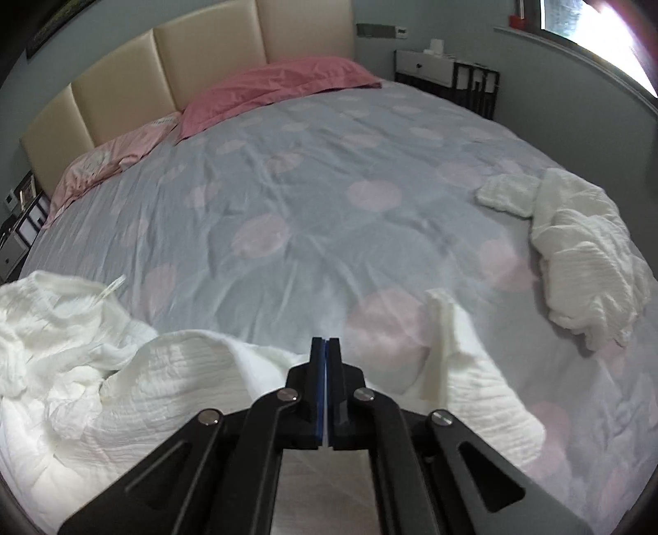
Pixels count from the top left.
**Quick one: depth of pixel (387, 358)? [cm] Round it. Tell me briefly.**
Roughly 19cm from the viewpoint.

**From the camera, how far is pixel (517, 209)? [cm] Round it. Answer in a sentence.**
The camera is 25cm from pixel (517, 209).

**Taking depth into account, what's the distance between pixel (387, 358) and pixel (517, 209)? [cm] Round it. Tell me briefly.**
Somewhere around 26cm.

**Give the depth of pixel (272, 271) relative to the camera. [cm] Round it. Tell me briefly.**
Roughly 25cm from the viewpoint.

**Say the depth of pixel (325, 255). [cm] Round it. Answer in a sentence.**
It's about 26cm away.

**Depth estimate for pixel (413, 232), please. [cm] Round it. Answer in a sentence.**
It's about 26cm away.

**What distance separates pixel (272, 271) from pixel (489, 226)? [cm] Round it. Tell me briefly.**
Just about 26cm.

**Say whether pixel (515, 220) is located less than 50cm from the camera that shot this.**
yes

